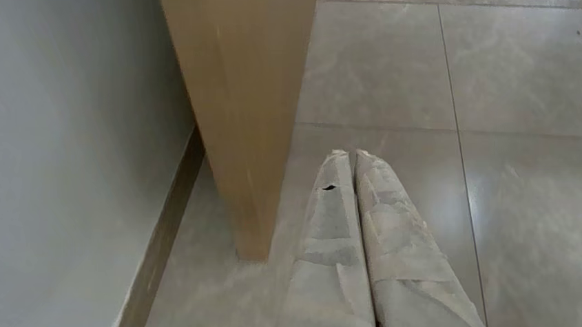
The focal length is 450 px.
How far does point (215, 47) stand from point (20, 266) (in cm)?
32.2

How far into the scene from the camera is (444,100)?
1.150 m

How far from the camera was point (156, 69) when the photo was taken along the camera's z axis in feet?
2.751

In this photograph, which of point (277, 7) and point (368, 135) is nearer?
point (277, 7)

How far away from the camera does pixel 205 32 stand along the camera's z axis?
0.492 metres

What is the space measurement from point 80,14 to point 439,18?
1.131 metres

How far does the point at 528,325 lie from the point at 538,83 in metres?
0.704

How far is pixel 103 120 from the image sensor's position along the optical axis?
0.668 metres

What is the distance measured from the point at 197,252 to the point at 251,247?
0.433 feet

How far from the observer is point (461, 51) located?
50.74 inches

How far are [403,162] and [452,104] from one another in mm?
248

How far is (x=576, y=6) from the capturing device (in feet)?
4.702

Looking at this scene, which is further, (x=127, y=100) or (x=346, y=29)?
(x=346, y=29)

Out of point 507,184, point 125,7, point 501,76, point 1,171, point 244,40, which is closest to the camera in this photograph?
point 1,171

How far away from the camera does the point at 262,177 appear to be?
0.755m

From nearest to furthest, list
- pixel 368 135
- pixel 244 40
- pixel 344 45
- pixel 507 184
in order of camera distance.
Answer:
pixel 244 40
pixel 507 184
pixel 368 135
pixel 344 45

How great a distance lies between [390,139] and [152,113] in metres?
0.539

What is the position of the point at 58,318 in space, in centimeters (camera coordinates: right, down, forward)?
(-29.2, 19.5, 56.6)

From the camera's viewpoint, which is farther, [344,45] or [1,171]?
[344,45]

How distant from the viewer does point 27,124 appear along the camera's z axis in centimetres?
51.3

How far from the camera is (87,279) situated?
0.631 m

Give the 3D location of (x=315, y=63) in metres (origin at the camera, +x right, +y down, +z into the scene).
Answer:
(0.068, -0.280, 1.288)

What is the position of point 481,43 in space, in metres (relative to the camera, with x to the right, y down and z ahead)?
(0.560, -0.353, 1.316)
